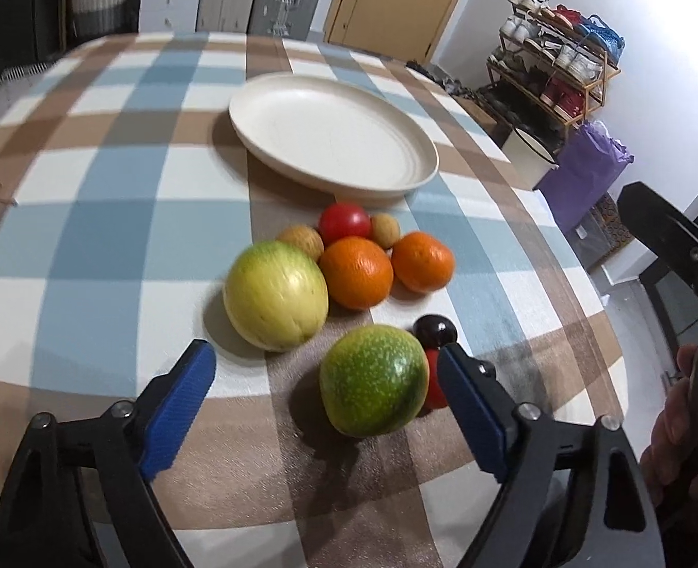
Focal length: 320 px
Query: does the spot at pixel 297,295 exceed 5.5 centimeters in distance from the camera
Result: yes
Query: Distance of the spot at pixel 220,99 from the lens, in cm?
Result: The camera sees the spot at pixel 220,99 at a depth of 26.6 centimeters.
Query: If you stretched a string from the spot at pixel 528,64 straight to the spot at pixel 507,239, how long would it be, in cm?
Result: Measured point to point, the spot at pixel 528,64 and the spot at pixel 507,239 are 174.4 centimeters apart.
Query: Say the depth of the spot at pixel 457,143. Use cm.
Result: From the lens, the spot at pixel 457,143 is about 38.3 centimeters away.
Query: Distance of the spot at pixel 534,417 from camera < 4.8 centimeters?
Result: no
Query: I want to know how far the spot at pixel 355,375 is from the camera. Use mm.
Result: From where the picture was taken, the spot at pixel 355,375 is about 121 millimeters away.
